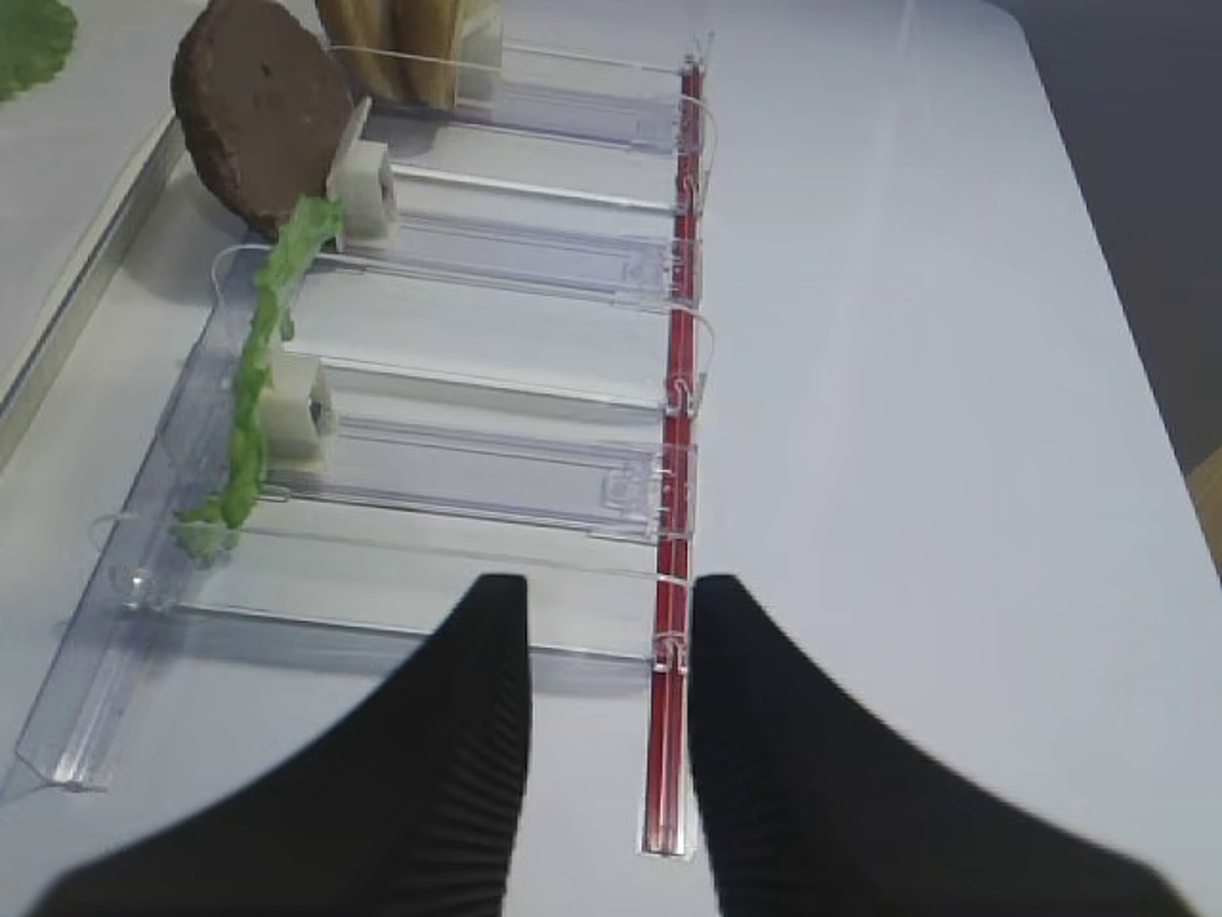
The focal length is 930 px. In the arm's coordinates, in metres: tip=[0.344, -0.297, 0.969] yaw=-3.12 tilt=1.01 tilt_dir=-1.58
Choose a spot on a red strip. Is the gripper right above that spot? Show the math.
Red strip: at (669, 730)
Where the gripper would land: (577, 880)
Error right in the image ≈ 0.027 m
Error up in the image ≈ 0.042 m
Image right, in the arm's axes = (cos(yaw), sin(yaw)) = (cos(-3.12), sin(-3.12)) = (-1.000, -0.022)
Image up, in the arm's axes = (-sin(yaw), cos(yaw)) = (0.022, -1.000)
Move = error right × image right + error up × image up = 0.027 × (-1.000, -0.022) + 0.042 × (0.022, -1.000) = (-0.026, -0.043) m
Goal = tip + move = (0.344, -0.297) + (-0.026, -0.043) = (0.318, -0.340) m
Distance to move = √((-0.026)² + (-0.043)²) = 0.050 m
Lined up (within 0.02 m)? 0.050 ≥ 0.02, so no
